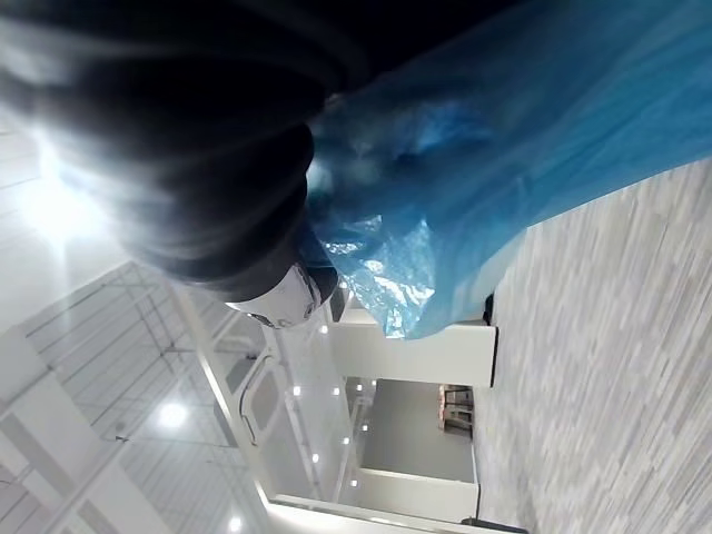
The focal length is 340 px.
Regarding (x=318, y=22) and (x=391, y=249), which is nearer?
(x=318, y=22)

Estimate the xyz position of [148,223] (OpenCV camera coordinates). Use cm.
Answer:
(-6.6, -1.9, 11.2)

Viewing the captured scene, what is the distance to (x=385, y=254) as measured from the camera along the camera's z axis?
105 millimetres

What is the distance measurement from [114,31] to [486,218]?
101 mm

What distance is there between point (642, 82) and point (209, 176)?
0.481 ft

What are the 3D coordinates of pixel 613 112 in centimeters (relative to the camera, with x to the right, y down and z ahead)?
(9.0, -5.6, 11.1)

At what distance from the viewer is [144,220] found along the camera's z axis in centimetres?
11.4

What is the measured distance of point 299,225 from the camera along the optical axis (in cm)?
10.9

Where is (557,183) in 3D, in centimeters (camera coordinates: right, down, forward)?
(7.0, -3.1, 11.0)

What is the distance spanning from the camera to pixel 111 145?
0.11 meters

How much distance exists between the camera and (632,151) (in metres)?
0.11

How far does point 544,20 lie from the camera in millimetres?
111

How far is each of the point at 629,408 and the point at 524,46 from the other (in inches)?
68.40

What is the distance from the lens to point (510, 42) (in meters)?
0.10

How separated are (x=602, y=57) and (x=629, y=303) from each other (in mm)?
1650

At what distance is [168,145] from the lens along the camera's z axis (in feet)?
0.35

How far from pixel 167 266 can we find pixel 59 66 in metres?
0.05

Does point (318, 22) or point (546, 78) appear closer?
point (318, 22)

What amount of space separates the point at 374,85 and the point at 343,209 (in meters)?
0.04

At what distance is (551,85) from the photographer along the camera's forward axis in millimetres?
108

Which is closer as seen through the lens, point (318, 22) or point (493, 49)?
point (318, 22)
